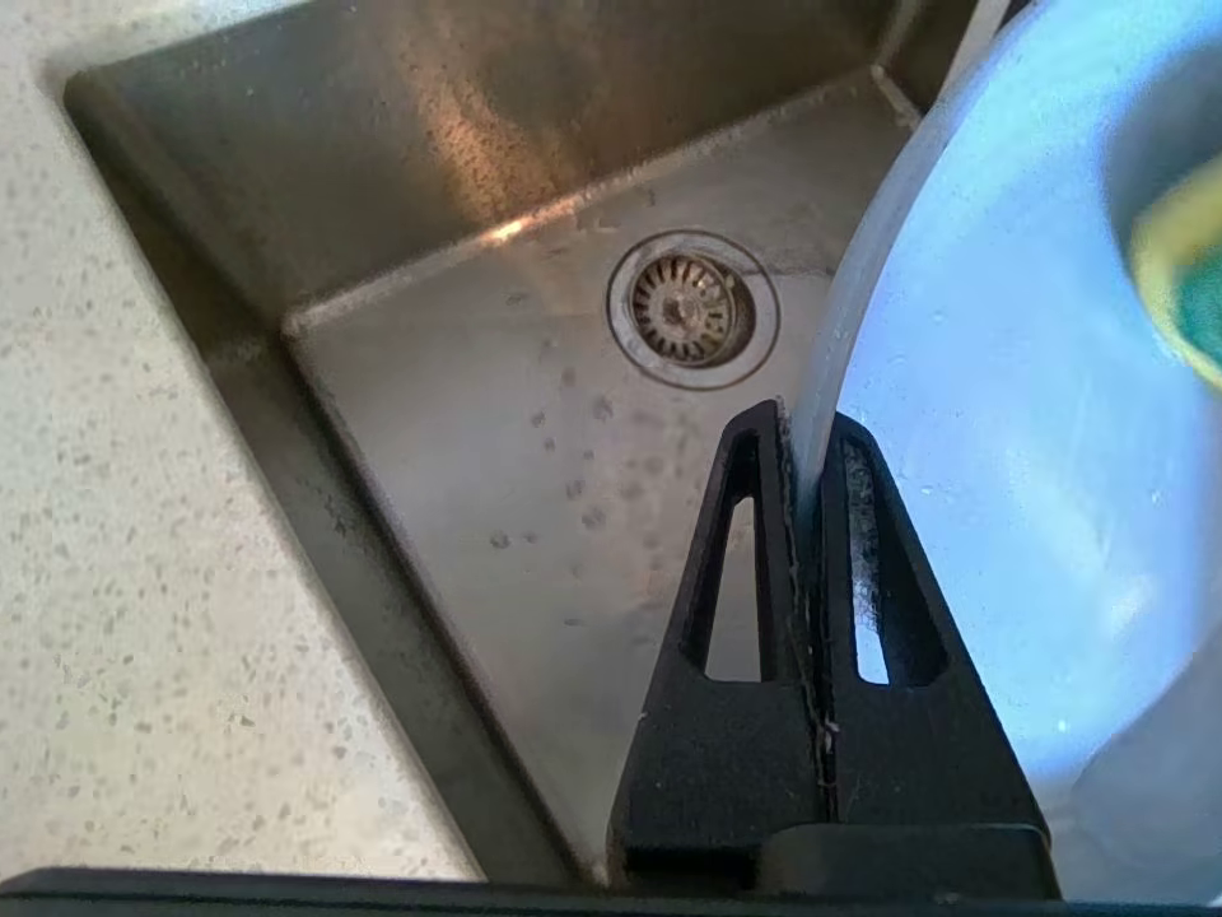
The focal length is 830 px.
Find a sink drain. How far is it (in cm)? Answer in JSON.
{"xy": [689, 291], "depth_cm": 54.5}
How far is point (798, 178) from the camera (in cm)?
58.7
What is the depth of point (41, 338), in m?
0.256
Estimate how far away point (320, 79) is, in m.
0.362
